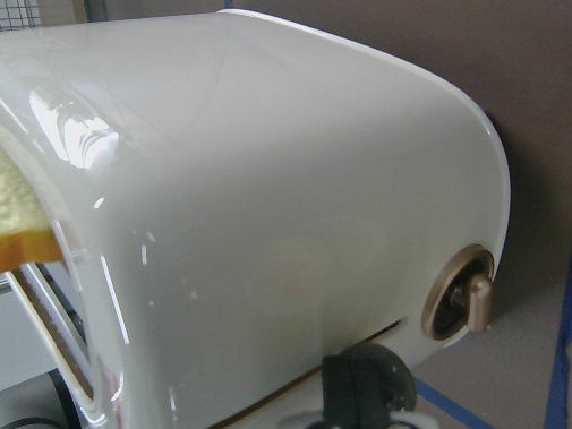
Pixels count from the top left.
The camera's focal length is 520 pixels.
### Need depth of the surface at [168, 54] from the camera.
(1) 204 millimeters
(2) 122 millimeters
(1)

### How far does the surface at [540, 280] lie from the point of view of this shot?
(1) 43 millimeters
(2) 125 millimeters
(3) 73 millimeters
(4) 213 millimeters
(4)

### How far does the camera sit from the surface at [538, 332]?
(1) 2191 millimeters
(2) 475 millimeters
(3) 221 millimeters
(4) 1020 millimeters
(3)

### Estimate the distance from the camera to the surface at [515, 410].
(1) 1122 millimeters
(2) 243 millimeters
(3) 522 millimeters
(2)

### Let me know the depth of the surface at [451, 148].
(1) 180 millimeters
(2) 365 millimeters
(1)

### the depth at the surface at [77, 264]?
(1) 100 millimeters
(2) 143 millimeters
(2)

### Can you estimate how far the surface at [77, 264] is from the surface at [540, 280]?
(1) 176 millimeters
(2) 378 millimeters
(1)

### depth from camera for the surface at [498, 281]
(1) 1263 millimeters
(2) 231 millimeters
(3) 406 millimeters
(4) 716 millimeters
(2)

